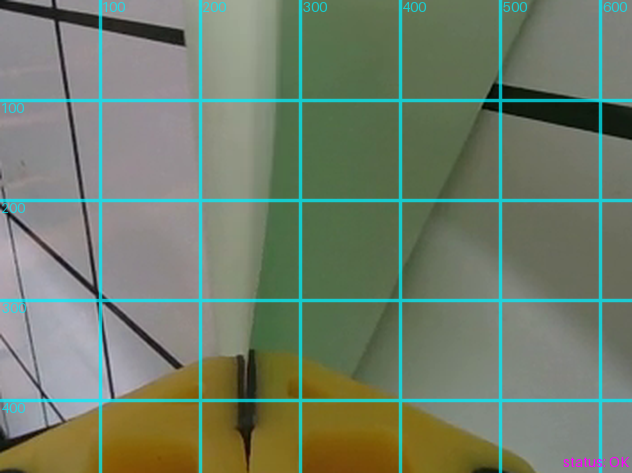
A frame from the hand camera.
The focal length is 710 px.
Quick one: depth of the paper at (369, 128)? 9 centimeters or so.
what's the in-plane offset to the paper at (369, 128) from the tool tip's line Roughly 2 centimeters to the right and 3 centimeters up.
